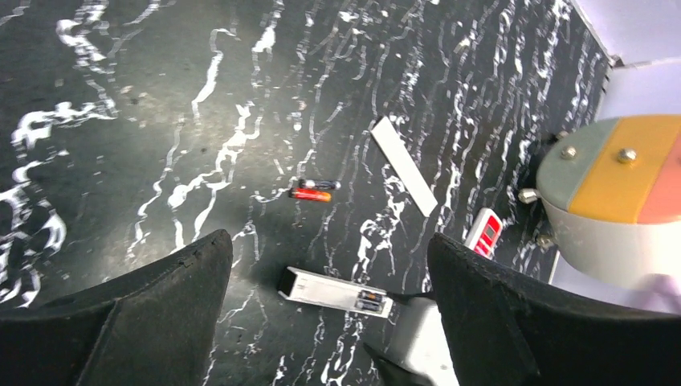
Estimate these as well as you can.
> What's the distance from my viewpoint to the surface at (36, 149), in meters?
0.24 meters
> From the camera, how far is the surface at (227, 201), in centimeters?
32 centimeters
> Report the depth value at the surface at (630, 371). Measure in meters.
0.05 meters
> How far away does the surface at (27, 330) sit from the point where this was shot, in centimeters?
5 centimeters
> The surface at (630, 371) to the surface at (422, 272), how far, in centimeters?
45 centimeters
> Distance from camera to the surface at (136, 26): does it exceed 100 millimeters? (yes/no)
yes
